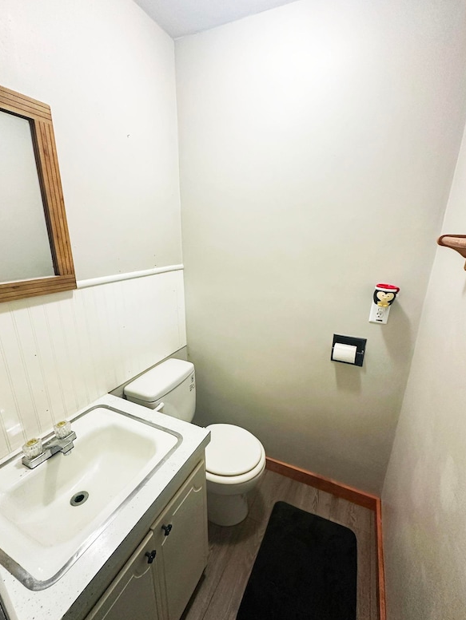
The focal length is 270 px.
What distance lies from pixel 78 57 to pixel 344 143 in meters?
1.10

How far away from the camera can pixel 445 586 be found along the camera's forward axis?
622 millimetres

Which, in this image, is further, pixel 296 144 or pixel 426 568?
pixel 296 144

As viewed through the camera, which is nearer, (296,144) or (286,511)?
(296,144)

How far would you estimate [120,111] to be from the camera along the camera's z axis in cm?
118

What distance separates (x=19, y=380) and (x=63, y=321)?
9.8 inches

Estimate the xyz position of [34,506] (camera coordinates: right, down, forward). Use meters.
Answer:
(-0.65, 0.65, 0.88)

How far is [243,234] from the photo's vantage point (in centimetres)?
148

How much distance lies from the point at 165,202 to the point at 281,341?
1017mm

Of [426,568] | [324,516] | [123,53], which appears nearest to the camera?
[426,568]

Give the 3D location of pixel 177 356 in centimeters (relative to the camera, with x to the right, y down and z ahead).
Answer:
(-36, 30, 174)

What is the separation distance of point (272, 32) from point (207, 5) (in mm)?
302

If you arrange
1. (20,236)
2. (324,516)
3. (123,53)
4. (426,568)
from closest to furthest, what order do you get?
(426,568), (20,236), (123,53), (324,516)

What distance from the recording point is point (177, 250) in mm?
1632

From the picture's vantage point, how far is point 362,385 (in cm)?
140

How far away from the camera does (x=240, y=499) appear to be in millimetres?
1445

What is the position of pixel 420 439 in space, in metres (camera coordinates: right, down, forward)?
(0.69, 0.48, 0.97)

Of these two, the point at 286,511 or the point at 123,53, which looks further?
the point at 286,511

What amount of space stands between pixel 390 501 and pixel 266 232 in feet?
4.82

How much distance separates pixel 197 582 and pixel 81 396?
966 millimetres

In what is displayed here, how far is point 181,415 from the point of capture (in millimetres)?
1509

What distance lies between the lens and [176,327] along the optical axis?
5.59 ft

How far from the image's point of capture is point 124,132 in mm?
1210
